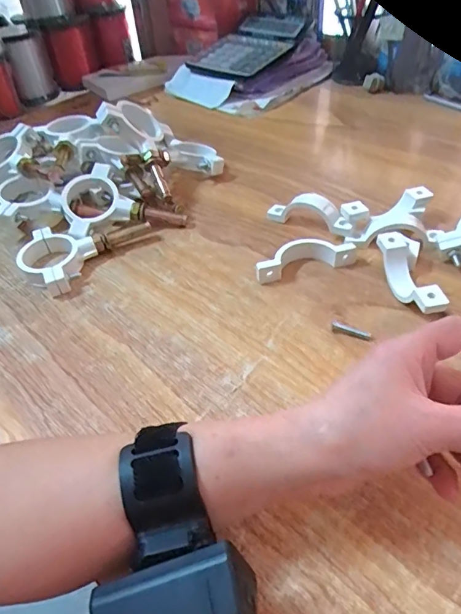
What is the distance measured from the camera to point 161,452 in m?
0.216

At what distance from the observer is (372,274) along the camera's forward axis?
0.394 metres

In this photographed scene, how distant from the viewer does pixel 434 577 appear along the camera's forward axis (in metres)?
0.225

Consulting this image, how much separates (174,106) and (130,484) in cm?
64.8

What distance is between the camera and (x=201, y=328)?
1.182 feet

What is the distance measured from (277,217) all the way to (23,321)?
0.258m

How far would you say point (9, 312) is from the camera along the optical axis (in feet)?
1.277

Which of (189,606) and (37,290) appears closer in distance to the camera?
(189,606)

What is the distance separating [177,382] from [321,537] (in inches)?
5.45

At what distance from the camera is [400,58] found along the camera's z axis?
2.159 ft

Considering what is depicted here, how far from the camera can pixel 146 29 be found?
2.750 ft

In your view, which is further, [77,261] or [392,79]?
[392,79]

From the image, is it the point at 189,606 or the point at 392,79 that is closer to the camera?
the point at 189,606

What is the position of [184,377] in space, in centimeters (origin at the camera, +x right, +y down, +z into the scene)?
(-3.3, 5.1, 32.6)

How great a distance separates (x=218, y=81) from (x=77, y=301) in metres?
0.484

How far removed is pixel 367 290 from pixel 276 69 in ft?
1.646

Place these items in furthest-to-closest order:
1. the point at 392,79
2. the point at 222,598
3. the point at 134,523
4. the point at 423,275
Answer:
the point at 392,79
the point at 423,275
the point at 134,523
the point at 222,598

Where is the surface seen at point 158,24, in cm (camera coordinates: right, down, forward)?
(-13.5, -53.2, 85.1)

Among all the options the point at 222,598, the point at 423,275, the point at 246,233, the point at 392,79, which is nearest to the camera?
the point at 222,598

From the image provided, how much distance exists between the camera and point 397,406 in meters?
0.207

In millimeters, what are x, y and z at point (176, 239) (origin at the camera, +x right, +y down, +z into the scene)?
(-54, -68, 450)

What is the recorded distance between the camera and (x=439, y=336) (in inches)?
9.19

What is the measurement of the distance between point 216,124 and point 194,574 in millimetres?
601
